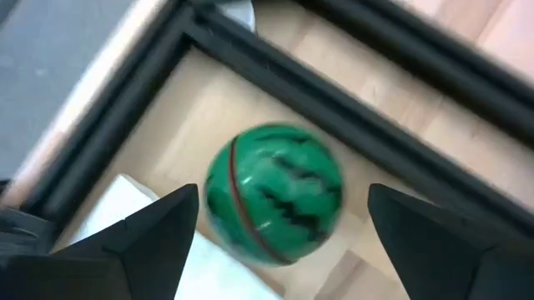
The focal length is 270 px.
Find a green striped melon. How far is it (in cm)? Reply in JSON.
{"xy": [274, 193], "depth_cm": 10.4}
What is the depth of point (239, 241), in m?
0.110
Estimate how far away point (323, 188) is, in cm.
10.8
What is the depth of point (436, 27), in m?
0.140
